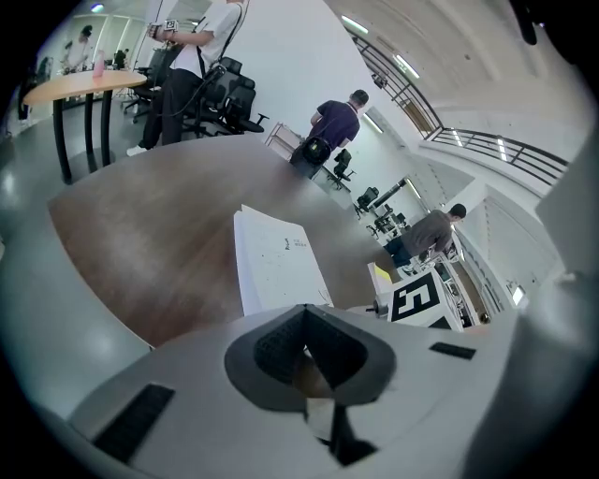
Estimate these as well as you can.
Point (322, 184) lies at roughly 381 cm from the camera.
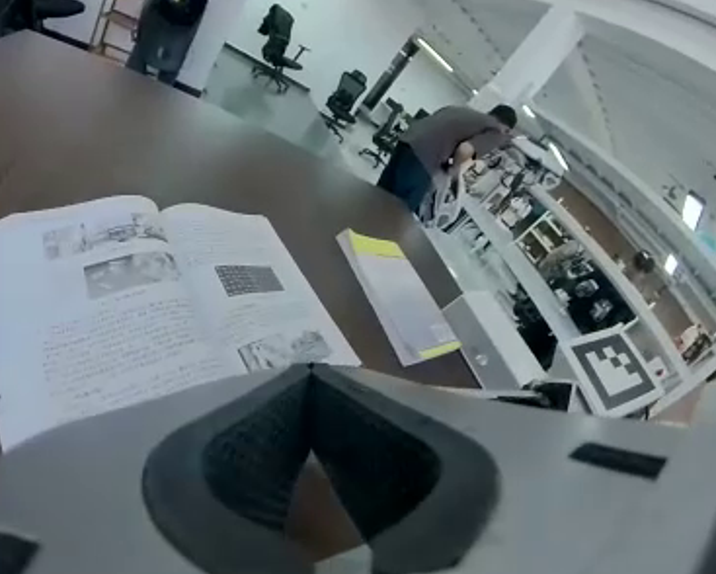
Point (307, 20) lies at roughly 336 cm from the camera.
